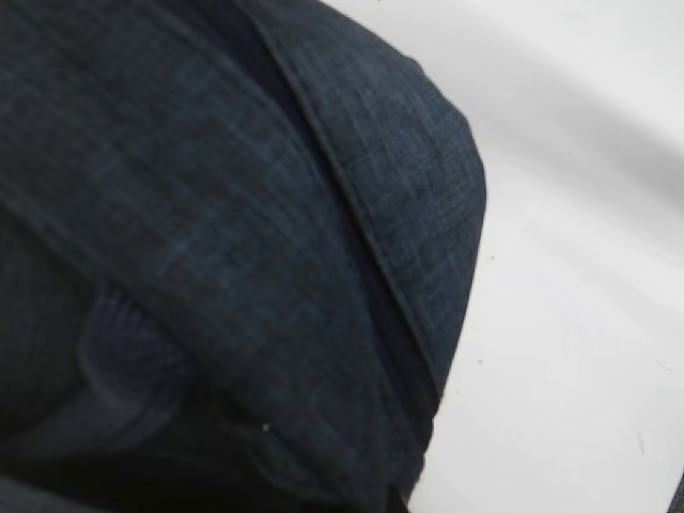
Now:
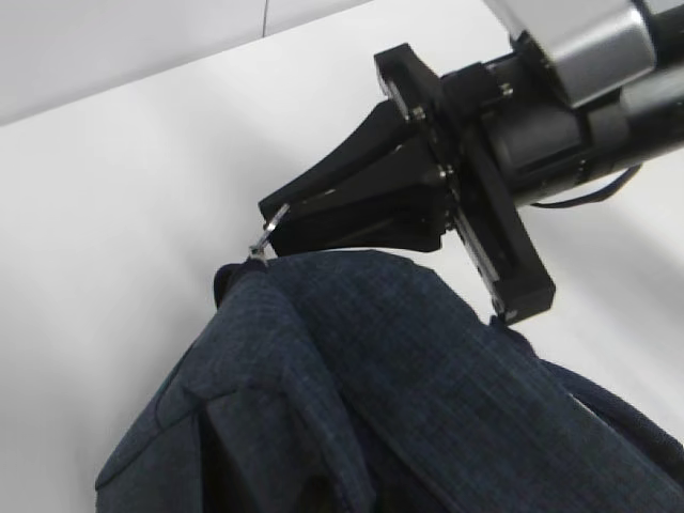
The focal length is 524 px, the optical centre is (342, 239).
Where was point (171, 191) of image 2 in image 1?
out of view
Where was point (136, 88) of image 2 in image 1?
out of view
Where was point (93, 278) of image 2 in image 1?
out of view
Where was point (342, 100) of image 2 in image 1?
out of view
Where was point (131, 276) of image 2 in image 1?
out of view
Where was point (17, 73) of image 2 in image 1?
out of view
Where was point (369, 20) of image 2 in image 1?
out of view
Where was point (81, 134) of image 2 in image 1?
out of view
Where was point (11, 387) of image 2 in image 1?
out of view
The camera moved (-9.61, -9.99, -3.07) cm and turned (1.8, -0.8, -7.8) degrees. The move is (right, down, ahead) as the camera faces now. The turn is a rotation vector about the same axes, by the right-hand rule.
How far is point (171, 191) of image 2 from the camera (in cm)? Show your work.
Match in image 1: out of view, so can't triangulate
Depth by eye: about 40.2 cm
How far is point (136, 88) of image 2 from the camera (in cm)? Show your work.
Match in image 1: out of view, so can't triangulate
Depth by eye: about 44.6 cm
